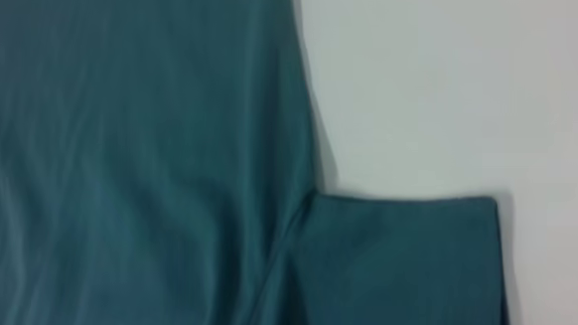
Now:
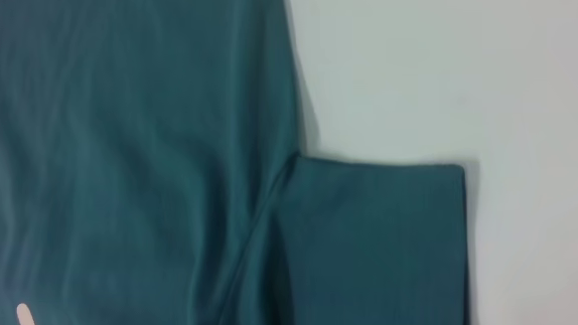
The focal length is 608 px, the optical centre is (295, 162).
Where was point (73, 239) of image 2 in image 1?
[82, 291]
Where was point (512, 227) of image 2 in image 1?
[551, 264]
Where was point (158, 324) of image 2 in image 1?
out of view
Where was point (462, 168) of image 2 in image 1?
[494, 200]
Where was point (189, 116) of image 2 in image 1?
[203, 158]
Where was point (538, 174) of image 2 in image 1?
[576, 204]
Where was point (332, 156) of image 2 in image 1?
[351, 193]
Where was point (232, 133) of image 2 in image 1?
[246, 173]
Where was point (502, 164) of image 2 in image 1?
[536, 195]
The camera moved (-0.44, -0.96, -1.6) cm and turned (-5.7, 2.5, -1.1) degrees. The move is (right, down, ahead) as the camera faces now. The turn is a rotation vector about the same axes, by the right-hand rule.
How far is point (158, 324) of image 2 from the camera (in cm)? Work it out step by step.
Match in image 1: out of view, so can't triangulate
Depth by eye ≈ 29.7 cm
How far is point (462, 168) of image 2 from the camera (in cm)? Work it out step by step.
Match in image 1: (494, 200)
Lens distortion: small
Without the rotation = (494, 200) rotated by (5.7, -2.5, 1.1) degrees = (465, 143)
Shift in y = 143 − 168 = -25 px
Pixels from centre = 143 − 162 = -19 px
Depth = (focal length × move down − pixels from centre × move ahead) ÷ shift = (608 × (-0.96) − (-19) × (-1.6)) ÷ (-25) = (-583.68 − 30.4) ÷ (-25) = -614.08 ÷ (-25) = 24.6 cm
